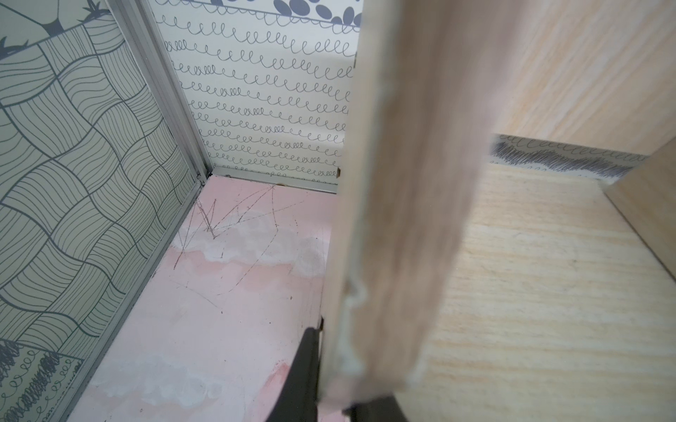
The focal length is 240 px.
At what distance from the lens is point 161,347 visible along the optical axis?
0.997 feet

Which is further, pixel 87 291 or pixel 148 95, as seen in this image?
pixel 148 95

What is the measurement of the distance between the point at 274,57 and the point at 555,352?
0.40 meters

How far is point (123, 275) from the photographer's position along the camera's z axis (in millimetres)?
370

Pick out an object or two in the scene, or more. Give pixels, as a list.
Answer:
- sloped side panel (402, 219)

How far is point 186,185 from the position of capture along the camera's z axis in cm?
48.8

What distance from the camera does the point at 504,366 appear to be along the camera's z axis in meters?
0.10

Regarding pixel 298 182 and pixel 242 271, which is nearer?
pixel 242 271

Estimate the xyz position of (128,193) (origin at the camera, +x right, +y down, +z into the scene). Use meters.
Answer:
(-0.314, -0.019, 0.359)

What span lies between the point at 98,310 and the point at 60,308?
0.06 metres

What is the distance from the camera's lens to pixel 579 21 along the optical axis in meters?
0.11

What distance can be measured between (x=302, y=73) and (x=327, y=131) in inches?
3.81

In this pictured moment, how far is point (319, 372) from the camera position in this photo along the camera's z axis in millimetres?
71

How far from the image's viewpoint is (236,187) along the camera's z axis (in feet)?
1.53

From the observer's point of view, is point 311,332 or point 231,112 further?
point 231,112

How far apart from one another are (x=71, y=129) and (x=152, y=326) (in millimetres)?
245

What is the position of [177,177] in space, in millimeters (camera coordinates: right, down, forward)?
(-308, -54, 462)

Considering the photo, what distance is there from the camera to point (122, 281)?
37.0 centimetres
